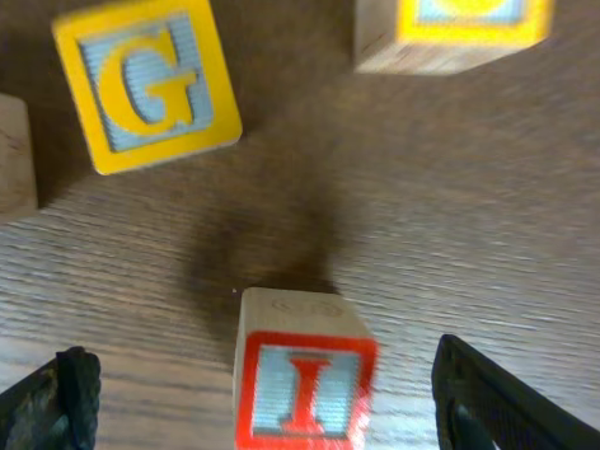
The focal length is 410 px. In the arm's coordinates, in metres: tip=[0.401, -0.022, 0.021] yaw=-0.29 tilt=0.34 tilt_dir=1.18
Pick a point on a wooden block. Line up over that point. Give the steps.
Wooden block: pixel (306, 348)
Spot straight below the gripper: (247, 368)
Gap right in the image: about 0.013 m
Gap up in the image: about 0.007 m
Image right, in the arm's axes = (cos(yaw), sin(yaw)) = (cos(-0.29), sin(-0.29)) = (0.958, -0.286)
Image up, in the arm's axes = (-sin(yaw), cos(yaw)) = (0.286, 0.958)
Move = gap right * image right + gap up * image up = 0.013 * (0.958, -0.286) + 0.007 * (0.286, 0.958) = (0.014, 0.003) m
Target = tip + move = (0.401, -0.022) + (0.014, 0.003) = (0.415, -0.019) m
Length of the move = sqrt(0.014^2 + 0.003^2) = 0.014 m
Lined up already (within 0.02 m)? 0.014 < 0.02, so yes
